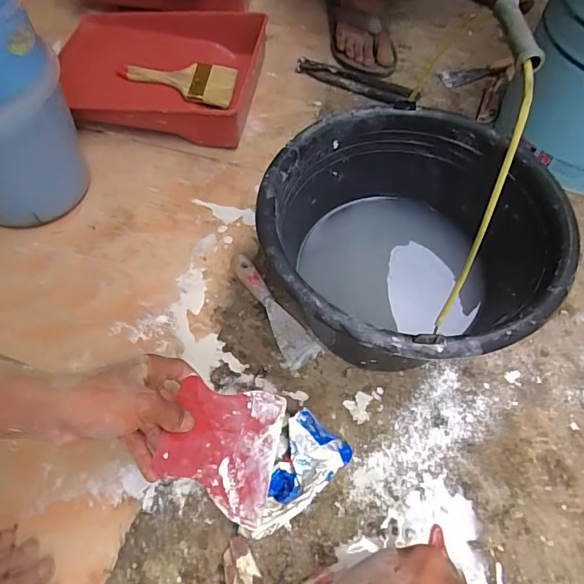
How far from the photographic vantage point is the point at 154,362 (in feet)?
1.32

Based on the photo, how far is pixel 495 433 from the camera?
527 millimetres

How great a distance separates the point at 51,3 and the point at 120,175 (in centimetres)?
69.7

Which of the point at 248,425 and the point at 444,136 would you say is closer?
the point at 248,425

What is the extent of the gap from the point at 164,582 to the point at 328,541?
6.47 inches

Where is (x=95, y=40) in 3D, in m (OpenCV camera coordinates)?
(-0.397, -0.504, 0.892)

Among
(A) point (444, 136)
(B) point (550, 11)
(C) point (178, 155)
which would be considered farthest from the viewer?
(C) point (178, 155)

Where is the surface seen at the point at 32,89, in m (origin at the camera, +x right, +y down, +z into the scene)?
(-0.319, -0.248, 0.541)

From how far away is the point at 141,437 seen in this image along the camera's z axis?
40.7 cm

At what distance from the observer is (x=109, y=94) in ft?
3.11

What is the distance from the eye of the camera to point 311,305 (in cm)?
39.5

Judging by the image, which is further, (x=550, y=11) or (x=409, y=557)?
(x=550, y=11)

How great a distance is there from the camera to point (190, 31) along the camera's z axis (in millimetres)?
838

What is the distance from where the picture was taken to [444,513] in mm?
482

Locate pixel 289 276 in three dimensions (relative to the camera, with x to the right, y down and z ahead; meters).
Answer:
(-0.004, -0.014, 0.406)

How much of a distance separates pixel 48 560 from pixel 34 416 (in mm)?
203

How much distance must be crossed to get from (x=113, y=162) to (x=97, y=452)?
0.47 metres

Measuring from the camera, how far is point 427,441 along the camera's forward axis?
0.52m

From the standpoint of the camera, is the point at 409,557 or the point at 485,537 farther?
the point at 485,537

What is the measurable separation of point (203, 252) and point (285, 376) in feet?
0.71

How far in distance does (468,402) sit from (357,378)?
0.13 meters

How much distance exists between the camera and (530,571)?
0.46 meters

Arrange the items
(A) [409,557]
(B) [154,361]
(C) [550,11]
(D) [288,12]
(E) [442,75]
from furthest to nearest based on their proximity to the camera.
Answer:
(D) [288,12] → (E) [442,75] → (C) [550,11] → (B) [154,361] → (A) [409,557]
